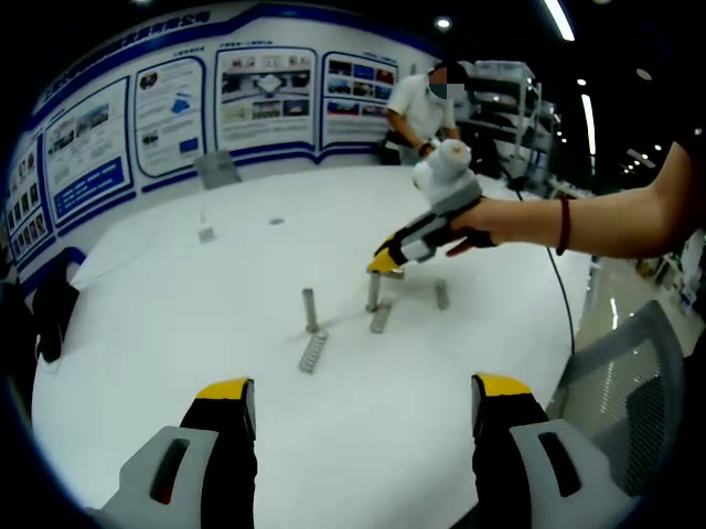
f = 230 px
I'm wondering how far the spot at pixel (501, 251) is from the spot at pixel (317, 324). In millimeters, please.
About 436 mm.

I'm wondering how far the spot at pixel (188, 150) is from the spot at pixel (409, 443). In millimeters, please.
About 2307 mm.

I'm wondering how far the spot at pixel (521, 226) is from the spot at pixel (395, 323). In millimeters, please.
About 189 mm.

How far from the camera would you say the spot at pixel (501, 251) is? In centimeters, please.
Depth: 46.1 cm.

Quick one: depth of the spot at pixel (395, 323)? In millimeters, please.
It's 281 mm away.

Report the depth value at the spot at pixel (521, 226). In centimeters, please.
Looks like 20.7 cm.

